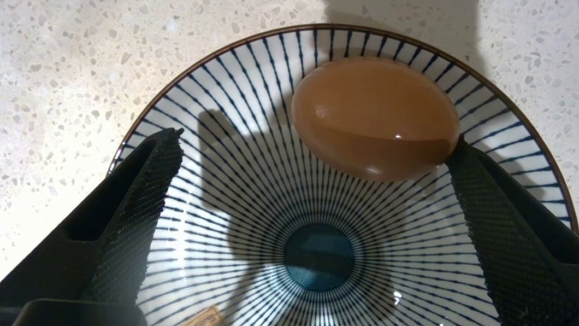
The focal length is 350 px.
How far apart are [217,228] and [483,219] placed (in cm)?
10.7

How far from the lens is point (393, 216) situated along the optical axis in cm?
15.0

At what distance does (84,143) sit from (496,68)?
19.5 centimetres

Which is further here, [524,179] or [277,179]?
[277,179]

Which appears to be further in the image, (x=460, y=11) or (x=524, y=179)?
(x=460, y=11)

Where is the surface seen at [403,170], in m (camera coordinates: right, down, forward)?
(0.039, 0.003, 0.121)

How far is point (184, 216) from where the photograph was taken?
6.20 inches

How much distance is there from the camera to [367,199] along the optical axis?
15.2 centimetres

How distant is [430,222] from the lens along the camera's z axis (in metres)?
0.148

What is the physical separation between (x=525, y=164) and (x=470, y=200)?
37 mm

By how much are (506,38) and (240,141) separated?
0.406 ft

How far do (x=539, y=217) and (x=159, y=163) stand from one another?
104 mm

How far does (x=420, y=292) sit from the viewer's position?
148mm

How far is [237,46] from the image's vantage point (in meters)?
0.133

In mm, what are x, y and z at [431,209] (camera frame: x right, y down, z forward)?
(59, 19, 147)

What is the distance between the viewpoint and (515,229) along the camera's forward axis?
0.085 metres

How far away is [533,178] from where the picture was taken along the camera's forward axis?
128 mm

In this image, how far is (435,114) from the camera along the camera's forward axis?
0.117 meters

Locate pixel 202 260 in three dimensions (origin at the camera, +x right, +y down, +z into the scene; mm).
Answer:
(-40, 44, 159)

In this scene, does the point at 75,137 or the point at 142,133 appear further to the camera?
the point at 75,137

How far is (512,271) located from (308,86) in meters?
0.081
